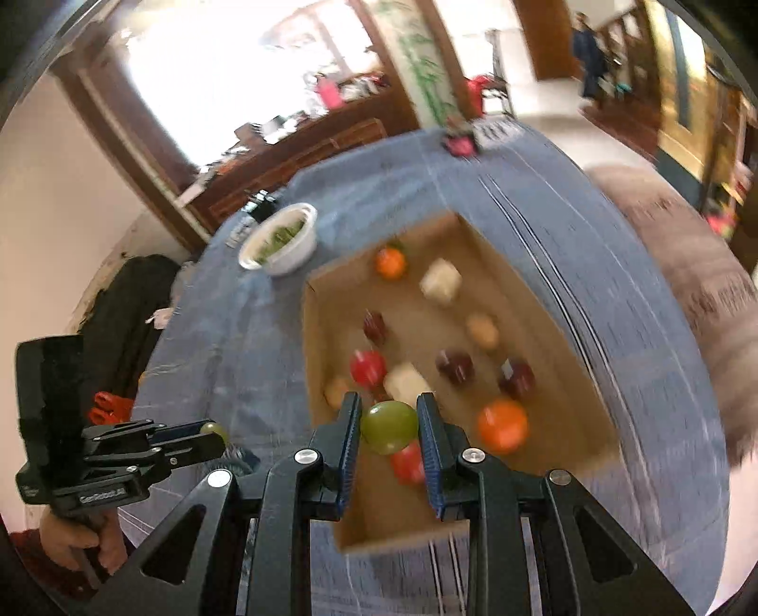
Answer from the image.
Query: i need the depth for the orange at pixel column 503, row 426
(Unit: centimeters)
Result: 17.6
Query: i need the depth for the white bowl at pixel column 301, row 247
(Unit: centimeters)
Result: 42.4
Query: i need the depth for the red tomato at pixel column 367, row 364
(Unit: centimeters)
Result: 25.4
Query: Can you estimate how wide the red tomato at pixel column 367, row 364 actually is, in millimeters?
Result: 33
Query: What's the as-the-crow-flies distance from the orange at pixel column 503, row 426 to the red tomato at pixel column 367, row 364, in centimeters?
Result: 12.8
